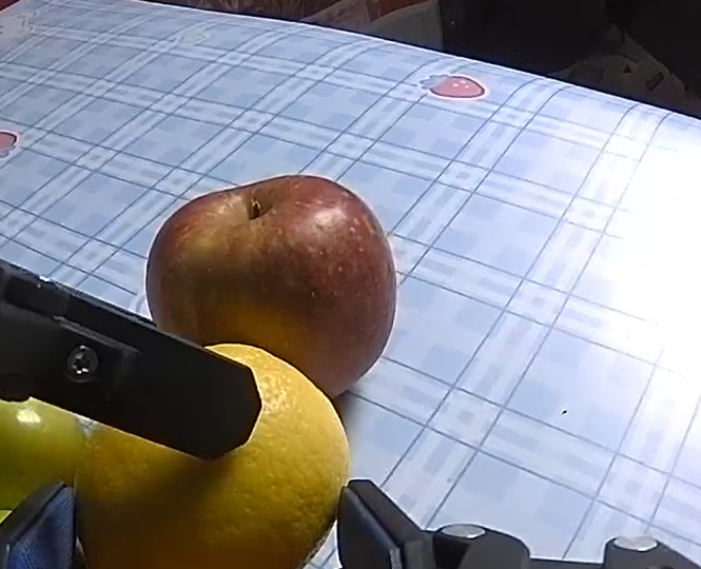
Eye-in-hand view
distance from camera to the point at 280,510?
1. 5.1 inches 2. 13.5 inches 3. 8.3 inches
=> 1
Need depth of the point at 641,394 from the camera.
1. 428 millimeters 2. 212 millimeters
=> 2
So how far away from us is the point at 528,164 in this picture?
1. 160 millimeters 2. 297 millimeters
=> 2
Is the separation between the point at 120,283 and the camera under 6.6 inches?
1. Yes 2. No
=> 2
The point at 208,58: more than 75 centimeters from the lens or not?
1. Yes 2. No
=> 2
